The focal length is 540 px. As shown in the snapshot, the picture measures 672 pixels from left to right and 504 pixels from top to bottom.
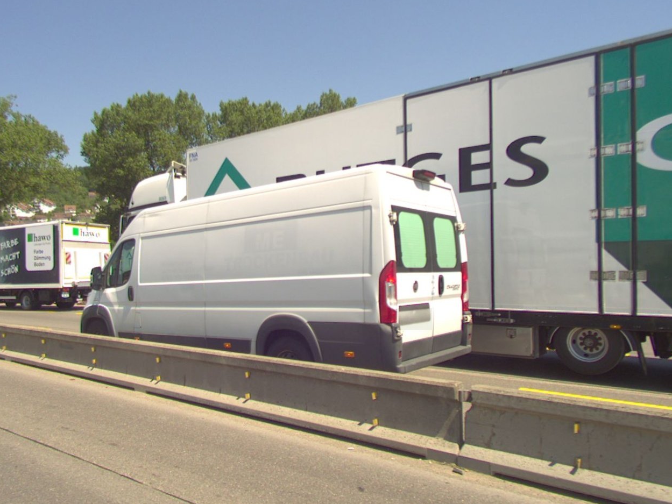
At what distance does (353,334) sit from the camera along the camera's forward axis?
5.45 meters

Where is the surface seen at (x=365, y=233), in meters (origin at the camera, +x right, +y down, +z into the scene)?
(0.29, -0.18, 5.43)

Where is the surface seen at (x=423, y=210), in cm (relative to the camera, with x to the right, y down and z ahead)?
(81, -38, 521)

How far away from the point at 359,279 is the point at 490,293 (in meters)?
2.06

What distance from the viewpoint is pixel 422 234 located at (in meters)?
5.19

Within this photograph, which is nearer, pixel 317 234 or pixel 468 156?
pixel 317 234

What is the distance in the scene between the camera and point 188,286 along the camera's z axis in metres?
6.90

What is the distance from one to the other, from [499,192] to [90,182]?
75151 millimetres

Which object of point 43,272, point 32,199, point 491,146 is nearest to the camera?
point 491,146

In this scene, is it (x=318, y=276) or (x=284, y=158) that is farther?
(x=284, y=158)

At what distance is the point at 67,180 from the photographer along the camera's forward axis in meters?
62.3

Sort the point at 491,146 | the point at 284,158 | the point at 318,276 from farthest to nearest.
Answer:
the point at 284,158 > the point at 491,146 > the point at 318,276

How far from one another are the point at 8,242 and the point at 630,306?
75.5 ft

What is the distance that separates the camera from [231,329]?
641cm

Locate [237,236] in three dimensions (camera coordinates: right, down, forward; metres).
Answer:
(-1.20, -0.18, 6.49)

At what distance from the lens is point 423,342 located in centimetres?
507

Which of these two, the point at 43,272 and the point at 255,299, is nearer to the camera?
the point at 255,299

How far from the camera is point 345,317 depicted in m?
5.50

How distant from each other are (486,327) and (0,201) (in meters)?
72.4

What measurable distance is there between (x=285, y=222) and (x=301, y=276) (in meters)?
0.64

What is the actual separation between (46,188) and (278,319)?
238 feet

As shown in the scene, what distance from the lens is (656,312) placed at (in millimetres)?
6705

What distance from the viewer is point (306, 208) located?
19.6 ft
